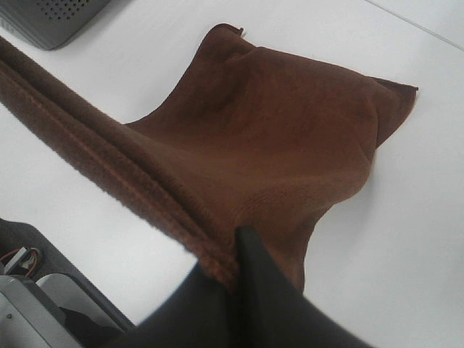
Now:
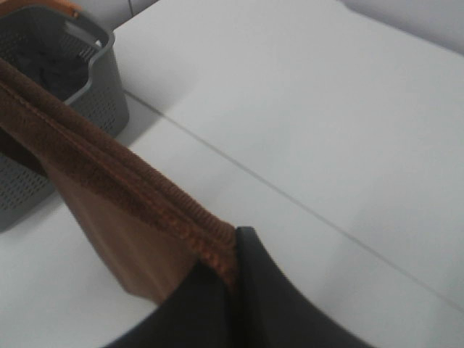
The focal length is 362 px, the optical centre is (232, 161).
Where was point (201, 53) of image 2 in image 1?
out of view
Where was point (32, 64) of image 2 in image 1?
out of view
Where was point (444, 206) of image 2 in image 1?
out of view
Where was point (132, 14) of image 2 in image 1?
out of view
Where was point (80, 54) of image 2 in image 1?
out of view
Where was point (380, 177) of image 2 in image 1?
out of view
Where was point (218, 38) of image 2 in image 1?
out of view
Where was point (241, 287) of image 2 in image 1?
on the gripper
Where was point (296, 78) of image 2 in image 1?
out of view
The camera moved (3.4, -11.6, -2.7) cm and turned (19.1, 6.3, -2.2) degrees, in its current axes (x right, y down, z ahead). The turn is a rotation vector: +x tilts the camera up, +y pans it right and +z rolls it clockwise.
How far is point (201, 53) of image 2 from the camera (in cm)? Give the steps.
In image 1: out of view, so can't triangulate
Estimated depth ≈ 88.3 cm
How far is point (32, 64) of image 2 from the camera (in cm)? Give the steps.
In image 1: out of view, so can't triangulate
Estimated depth ≈ 73.1 cm
